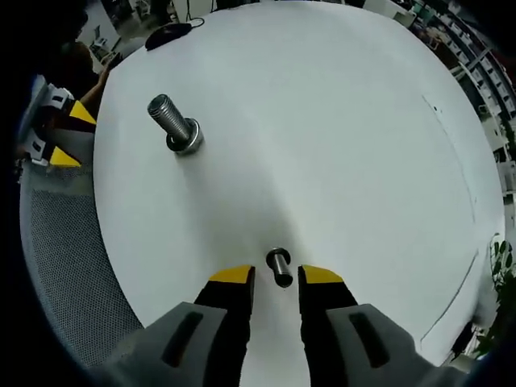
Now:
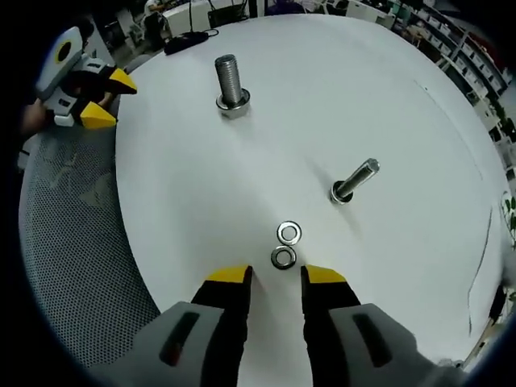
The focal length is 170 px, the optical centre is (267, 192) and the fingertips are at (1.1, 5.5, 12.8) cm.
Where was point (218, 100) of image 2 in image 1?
[166, 138]
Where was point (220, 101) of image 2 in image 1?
[167, 140]
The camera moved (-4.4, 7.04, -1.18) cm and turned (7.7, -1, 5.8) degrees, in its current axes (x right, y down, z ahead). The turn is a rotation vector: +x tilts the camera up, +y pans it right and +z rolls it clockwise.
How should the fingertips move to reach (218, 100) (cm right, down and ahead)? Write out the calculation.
In image 1: (166, 138)
Lens distortion: too large to triangulate
Depth by eye: about 16.0 cm
Right of the camera: about -5.3 cm
Down from the camera: about -10.0 cm
Offset = (right, down, depth) - fingertips = (-5.3, -10.0, 16.0) - (1.1, 5.5, 12.8) = (-6.4, -15.5, 3.2) cm
Between the fingers? no
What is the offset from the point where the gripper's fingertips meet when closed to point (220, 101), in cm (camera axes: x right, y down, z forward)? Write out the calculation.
In image 1: (167, 140)
Lens distortion: too large to triangulate
Depth by eye: about 15.9 cm
Right of the camera: about -5.0 cm
Down from the camera: about -9.7 cm
Offset = (right, down, depth) - fingertips = (-5.0, -9.7, 15.9) - (1.1, 5.5, 12.8) = (-6.1, -15.2, 3.1) cm
Between the fingers? no
